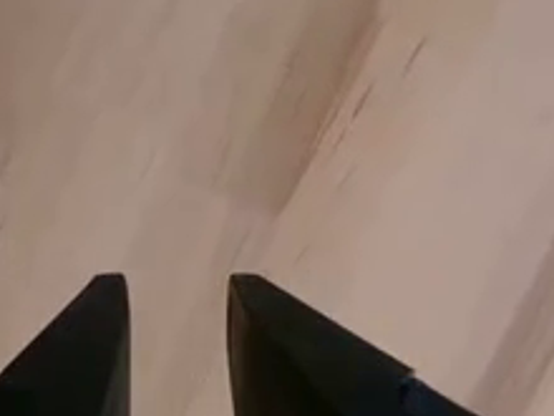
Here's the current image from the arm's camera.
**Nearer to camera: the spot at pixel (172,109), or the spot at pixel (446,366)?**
The spot at pixel (172,109)

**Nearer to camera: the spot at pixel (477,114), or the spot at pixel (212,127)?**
The spot at pixel (212,127)

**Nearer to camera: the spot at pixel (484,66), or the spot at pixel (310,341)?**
The spot at pixel (310,341)

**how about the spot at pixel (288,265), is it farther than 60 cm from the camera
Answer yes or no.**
No

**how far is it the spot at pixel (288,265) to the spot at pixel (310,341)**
20.0 cm

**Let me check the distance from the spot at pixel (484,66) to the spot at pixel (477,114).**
1.7 cm

